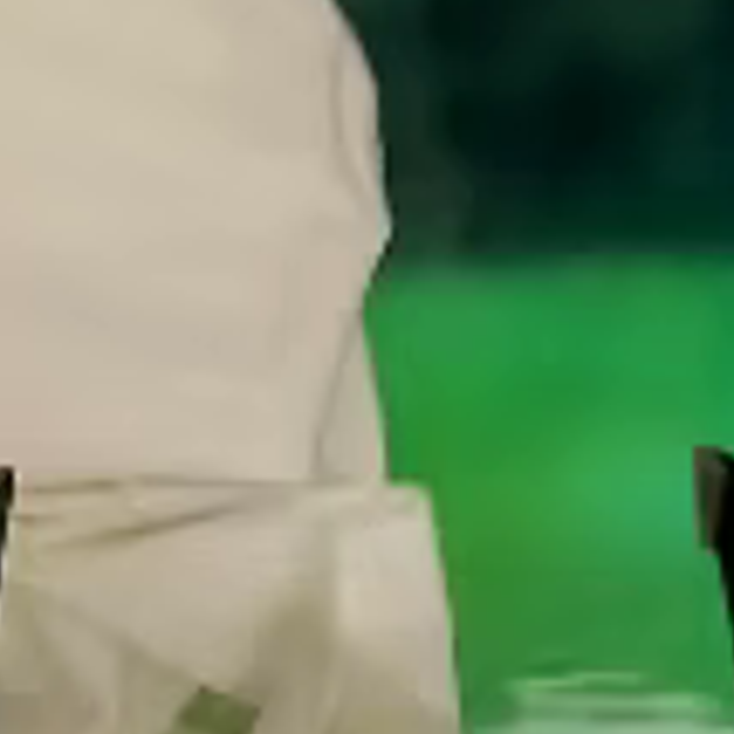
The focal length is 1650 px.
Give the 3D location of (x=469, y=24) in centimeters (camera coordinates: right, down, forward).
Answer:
(2.2, -7.3, 34.7)

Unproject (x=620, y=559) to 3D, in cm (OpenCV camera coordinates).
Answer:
(5.4, 4.1, 35.8)

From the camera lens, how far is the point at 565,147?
347mm

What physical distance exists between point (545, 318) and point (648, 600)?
64 millimetres

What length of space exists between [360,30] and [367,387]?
7.8 cm

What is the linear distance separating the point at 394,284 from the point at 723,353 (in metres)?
0.071

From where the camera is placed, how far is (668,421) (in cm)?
35.1

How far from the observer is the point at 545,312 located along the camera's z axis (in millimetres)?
354

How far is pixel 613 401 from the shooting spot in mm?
354

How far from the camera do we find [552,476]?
1.178ft

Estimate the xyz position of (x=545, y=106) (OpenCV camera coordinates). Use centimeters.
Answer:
(3.8, -5.5, 34.6)

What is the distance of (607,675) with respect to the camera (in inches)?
14.25

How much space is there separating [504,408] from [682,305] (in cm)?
4.4

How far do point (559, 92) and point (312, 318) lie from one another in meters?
0.073

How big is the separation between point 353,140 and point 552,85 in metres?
0.045

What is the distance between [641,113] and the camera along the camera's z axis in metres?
0.342

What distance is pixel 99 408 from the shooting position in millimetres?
363

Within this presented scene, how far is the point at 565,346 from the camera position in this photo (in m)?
0.354
